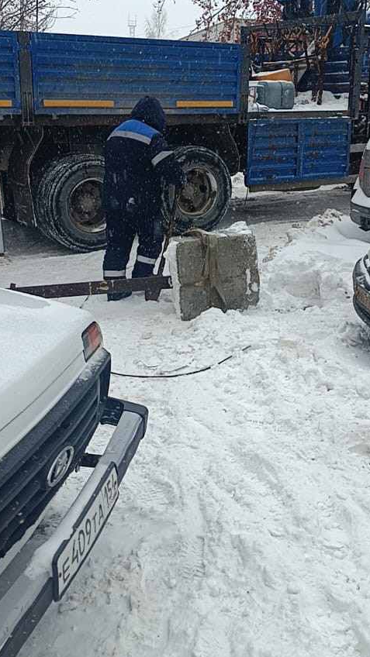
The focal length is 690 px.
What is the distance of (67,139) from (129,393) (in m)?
4.06

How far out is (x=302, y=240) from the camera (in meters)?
6.42

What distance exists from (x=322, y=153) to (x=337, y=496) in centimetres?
647

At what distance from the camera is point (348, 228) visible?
6903 mm

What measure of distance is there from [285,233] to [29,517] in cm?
640

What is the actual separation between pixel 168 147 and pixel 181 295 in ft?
4.24

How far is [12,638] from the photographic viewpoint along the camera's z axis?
1645mm

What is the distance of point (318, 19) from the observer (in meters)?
8.74

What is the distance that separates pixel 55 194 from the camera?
7118 millimetres

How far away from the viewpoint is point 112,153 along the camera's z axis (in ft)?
18.0

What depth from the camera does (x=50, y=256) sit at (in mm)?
7396

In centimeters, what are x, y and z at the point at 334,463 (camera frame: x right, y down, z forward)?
(67, 60, 311)

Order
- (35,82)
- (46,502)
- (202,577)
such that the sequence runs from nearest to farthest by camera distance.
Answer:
(46,502) < (202,577) < (35,82)

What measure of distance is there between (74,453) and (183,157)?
19.3 ft

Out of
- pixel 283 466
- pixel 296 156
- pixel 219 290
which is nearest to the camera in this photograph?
pixel 283 466

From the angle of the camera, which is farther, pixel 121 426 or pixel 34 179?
pixel 34 179

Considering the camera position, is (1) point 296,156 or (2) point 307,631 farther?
(1) point 296,156

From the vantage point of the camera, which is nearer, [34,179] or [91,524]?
[91,524]

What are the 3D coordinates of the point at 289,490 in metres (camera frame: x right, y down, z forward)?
(0.44, 0.68, 2.93)

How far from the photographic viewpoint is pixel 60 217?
23.6 ft

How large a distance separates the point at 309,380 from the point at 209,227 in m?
4.41

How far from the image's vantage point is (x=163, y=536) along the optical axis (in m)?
2.76

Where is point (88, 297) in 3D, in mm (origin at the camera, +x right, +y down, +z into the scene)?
(-817, -260, 5869)
